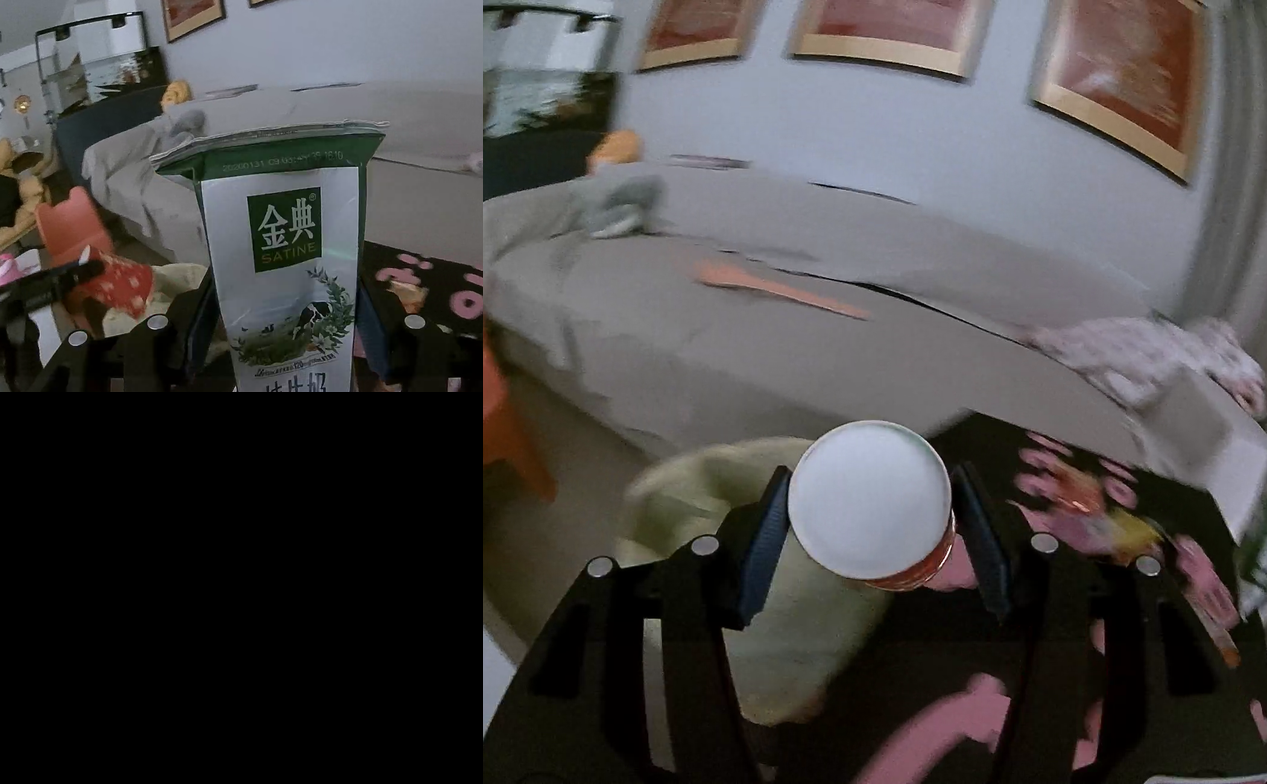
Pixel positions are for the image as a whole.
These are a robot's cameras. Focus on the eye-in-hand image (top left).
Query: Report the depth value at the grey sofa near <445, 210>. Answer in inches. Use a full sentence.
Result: Seen from the camera, the grey sofa near <445, 210> lies at a depth of 22.5 inches.
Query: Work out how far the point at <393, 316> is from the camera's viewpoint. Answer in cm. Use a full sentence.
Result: The z-distance from the camera to the point at <393, 316> is 7.4 centimetres.
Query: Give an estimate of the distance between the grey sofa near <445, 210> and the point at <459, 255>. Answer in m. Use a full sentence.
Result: The distance of the grey sofa near <445, 210> from the point at <459, 255> is about 0.182 metres.
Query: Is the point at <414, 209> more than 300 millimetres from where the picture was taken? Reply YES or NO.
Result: YES
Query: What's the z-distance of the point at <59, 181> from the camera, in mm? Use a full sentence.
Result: The camera is separated from the point at <59, 181> by 3003 millimetres.
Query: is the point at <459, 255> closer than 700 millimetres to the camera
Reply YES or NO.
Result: YES
